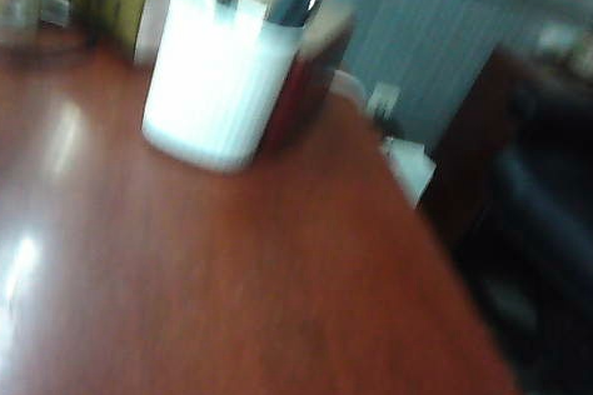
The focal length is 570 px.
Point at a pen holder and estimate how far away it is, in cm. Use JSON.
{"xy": [224, 61], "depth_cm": 35.8}
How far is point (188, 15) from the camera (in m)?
0.360
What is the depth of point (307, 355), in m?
0.280
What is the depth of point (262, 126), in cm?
39.8
